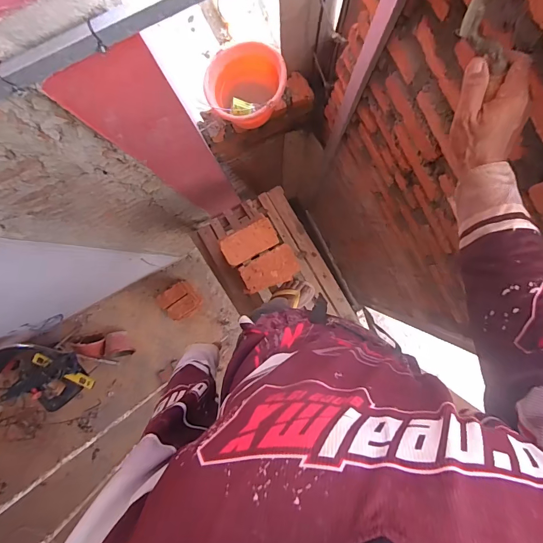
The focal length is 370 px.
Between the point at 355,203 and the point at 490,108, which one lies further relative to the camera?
the point at 355,203

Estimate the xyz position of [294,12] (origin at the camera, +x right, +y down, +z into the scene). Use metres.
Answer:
(0.065, -0.726, 1.038)

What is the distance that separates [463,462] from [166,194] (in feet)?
4.792

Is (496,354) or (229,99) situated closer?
(496,354)

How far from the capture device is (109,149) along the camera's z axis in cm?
94.5

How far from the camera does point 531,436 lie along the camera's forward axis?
313 mm

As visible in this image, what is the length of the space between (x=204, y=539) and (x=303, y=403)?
0.106 meters

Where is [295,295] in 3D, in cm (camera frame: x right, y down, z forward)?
(9.3, 9.6, 145.4)

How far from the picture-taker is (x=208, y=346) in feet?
2.466

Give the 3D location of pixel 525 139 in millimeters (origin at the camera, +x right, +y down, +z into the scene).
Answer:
(351, -183, 517)

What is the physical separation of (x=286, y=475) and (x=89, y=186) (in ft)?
3.710

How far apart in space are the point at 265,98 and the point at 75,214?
0.771 m

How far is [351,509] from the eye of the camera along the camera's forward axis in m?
0.192

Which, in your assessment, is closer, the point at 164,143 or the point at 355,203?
the point at 164,143

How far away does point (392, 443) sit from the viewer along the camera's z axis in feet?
0.762

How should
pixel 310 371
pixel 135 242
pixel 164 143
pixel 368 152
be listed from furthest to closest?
pixel 135 242, pixel 368 152, pixel 164 143, pixel 310 371

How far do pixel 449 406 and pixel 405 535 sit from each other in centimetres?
12.1

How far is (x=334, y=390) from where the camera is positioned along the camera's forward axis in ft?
0.980

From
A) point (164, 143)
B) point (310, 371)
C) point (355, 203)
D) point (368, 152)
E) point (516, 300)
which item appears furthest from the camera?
point (355, 203)

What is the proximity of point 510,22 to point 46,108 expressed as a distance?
76.1cm

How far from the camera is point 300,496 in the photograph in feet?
0.658

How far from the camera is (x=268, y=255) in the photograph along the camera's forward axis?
136.3cm

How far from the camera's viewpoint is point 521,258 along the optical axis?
0.396 meters
